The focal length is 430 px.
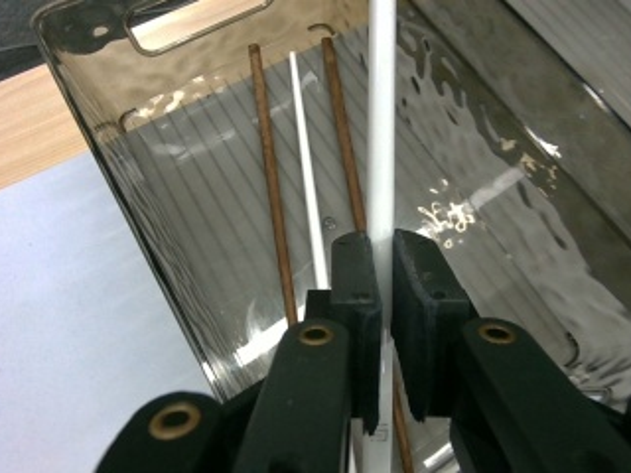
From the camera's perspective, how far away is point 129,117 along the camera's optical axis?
26.4 centimetres

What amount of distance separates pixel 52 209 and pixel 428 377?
242mm

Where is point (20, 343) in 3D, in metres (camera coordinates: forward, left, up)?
(0.221, 0.145, -0.053)

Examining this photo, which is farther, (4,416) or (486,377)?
(4,416)

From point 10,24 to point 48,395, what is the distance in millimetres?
1417

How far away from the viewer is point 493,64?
21.5 cm

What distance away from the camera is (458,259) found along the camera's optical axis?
0.225m

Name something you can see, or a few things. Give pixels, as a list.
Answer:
- white chopstick (381,119)

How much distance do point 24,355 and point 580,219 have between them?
264 millimetres

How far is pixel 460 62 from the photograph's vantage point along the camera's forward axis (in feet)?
0.603

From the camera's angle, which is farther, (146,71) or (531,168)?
(146,71)

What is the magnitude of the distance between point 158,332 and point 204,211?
6.7 centimetres

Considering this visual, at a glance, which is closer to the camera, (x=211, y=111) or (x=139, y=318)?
(x=139, y=318)

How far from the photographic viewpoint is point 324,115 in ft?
0.856

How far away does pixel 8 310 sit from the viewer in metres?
0.227

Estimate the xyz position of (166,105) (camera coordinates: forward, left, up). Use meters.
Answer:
(0.266, 0.090, 0.080)

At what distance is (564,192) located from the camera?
165mm

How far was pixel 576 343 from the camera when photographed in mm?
208
